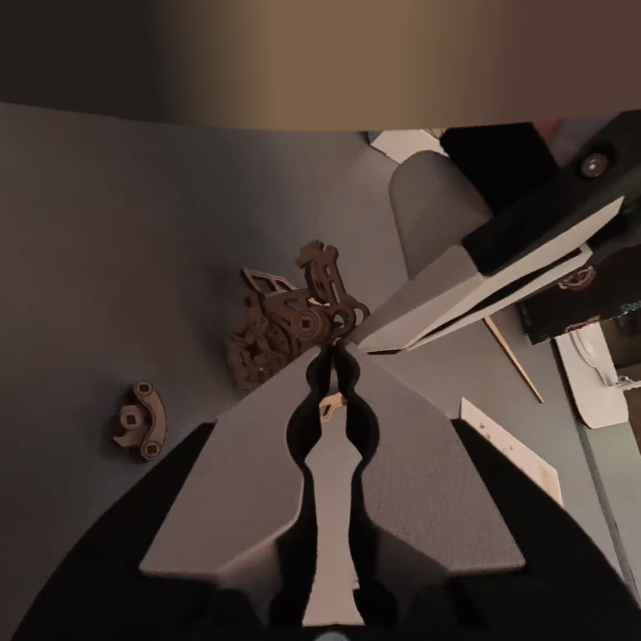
For this image, is the camera closer to the spot at pixel (520,564) or not, when compared with the wooden model at (295,321)?
=> yes
depth check: the spot at pixel (485,245) beyond the spot at pixel (243,460)?
=> yes
Between the spot at pixel (136,598) and the spot at pixel (318,199), which is nearer the lens?
=> spot at pixel (136,598)
Depth to the spot at pixel (238,525), please. Report lengths in mm. A rough figure will do. Leave out the unit.
=> 67
Checking: how far is the spot at pixel (473,421) from my camera right now? Report lengths in mm. A rough figure will do. Leave out the unit.
=> 291
